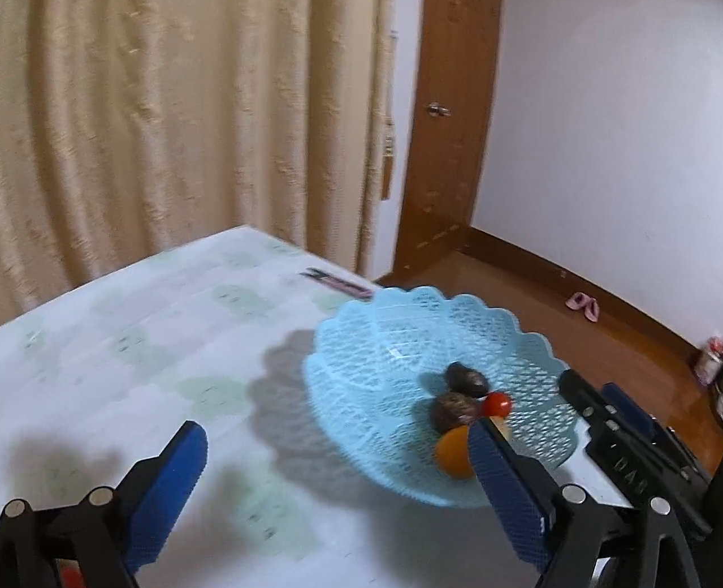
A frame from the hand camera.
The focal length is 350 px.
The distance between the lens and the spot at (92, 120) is 0.447 m.
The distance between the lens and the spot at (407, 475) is 0.217 m.
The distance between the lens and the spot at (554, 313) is 1.952 m.
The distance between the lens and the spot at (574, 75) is 1.570 m.
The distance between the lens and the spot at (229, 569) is 0.149 m.
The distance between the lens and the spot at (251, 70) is 0.600 m.
